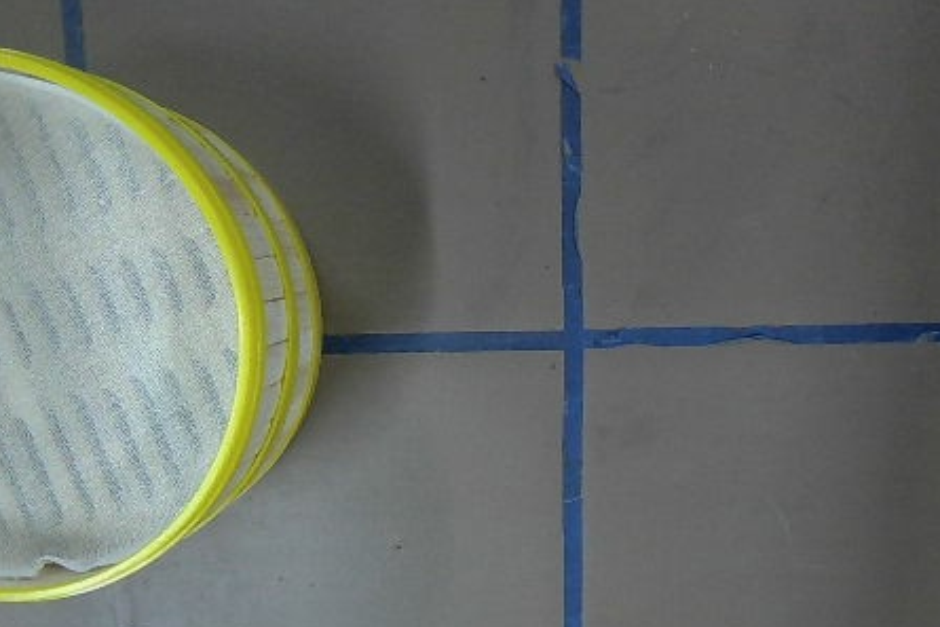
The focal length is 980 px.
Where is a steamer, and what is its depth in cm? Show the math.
Pixel: (24, 319)
Endpoints: (67, 68), (67, 596)
Apparent size = 596 - 68 = 528 px
Actual size ≈ 20.6 cm
Distance from the camera = focal length × actual size / apparent size = 980 × 20.6 / 528 = 38.2 cm
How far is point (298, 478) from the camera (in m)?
0.51
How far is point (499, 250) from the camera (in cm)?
48.6
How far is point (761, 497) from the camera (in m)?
0.51
